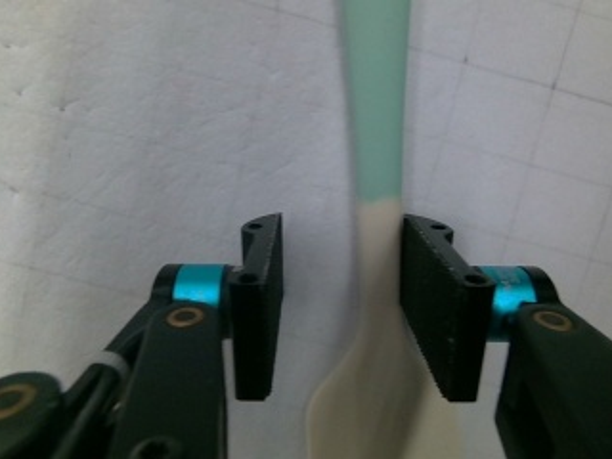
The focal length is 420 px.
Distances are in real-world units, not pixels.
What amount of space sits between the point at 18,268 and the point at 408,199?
104mm

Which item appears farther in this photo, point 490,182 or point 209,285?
point 490,182

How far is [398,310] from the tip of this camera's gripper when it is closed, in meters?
0.024

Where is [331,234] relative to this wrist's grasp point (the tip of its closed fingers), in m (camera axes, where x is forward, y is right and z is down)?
(-0.005, -0.002, -0.006)

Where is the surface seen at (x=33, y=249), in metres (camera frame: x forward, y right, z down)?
(0.107, -0.071, 0.005)

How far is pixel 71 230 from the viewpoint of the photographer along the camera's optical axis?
0.107 meters

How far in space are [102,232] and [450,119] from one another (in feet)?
0.309

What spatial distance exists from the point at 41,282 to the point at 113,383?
0.063 meters

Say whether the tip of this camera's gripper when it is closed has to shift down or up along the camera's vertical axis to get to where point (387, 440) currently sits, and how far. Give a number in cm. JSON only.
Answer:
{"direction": "down", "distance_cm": 4.4}

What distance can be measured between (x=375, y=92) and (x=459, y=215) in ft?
0.125

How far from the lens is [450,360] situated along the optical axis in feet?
0.234

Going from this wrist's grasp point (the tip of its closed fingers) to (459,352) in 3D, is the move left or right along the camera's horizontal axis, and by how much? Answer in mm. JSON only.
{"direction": "right", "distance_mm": 17}

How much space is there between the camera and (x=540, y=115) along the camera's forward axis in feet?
0.347

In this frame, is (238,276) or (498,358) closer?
(238,276)

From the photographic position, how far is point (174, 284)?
7.6 centimetres

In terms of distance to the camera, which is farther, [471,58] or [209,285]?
[471,58]

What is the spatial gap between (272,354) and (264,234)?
0.023 m

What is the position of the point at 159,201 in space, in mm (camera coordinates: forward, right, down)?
(106, -38, -7)

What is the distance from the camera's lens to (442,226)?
0.291ft

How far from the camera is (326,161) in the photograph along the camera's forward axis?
106 millimetres

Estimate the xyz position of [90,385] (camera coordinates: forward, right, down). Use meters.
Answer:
(0.060, -0.031, 0.023)

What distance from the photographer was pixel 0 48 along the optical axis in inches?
3.98

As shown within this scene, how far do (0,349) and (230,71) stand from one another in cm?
9.6

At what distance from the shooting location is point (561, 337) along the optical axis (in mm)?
64

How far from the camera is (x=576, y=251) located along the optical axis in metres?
0.110
